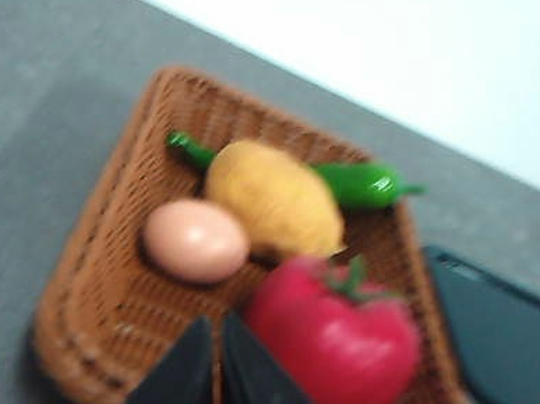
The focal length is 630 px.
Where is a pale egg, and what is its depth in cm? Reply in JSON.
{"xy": [197, 240], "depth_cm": 32.8}
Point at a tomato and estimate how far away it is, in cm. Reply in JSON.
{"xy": [334, 343], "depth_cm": 27.0}
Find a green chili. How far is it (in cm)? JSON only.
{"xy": [363, 184], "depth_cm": 42.1}
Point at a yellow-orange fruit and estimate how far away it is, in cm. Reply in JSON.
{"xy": [274, 195], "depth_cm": 36.6}
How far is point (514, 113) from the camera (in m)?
0.777
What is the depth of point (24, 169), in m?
0.383
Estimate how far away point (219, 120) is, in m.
0.463
